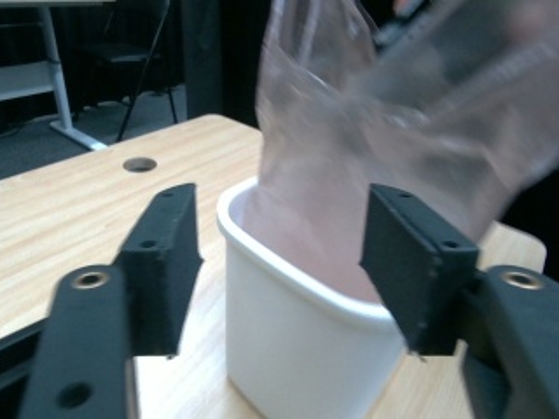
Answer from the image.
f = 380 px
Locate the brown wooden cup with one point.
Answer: I can't answer that: there isn't a brown wooden cup in the photo.
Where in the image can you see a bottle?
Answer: I don't see any bottle in this image.
Please determine how far apart the point at (297, 130) and the tub at pixel (294, 323) are. Tell me briefly.
Answer: The distance is about 98 mm.
Depth ordering question: the bag at pixel (372, 149) in front of the point at (147, 252) relative to the camera? Reply YES or NO.
Answer: NO
